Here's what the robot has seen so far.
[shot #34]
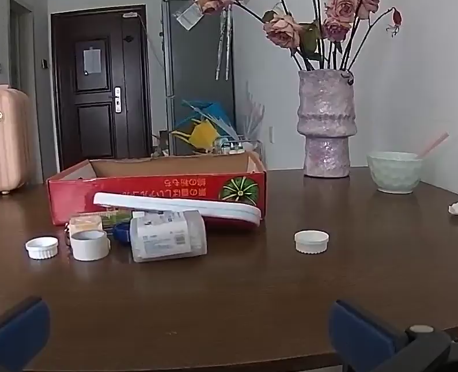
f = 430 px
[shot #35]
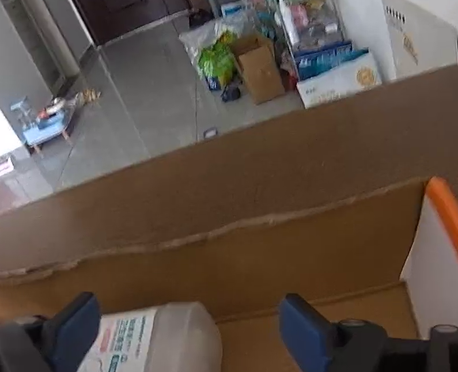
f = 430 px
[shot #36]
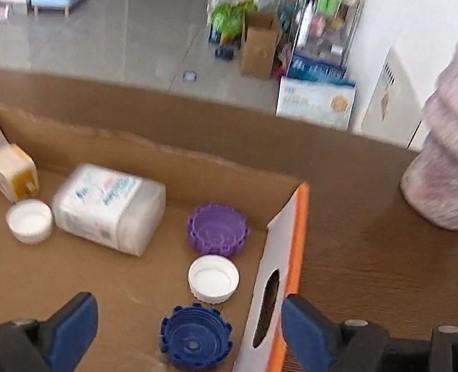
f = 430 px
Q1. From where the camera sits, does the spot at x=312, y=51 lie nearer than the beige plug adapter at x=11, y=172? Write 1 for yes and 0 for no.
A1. 0

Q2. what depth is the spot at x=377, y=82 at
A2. about 1.37 metres

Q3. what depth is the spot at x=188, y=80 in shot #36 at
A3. about 2.07 metres

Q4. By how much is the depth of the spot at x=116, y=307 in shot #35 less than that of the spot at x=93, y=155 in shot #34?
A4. 4.74 metres

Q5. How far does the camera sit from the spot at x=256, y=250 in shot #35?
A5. about 0.20 metres

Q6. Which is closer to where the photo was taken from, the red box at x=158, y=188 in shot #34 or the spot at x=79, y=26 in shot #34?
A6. the red box at x=158, y=188 in shot #34

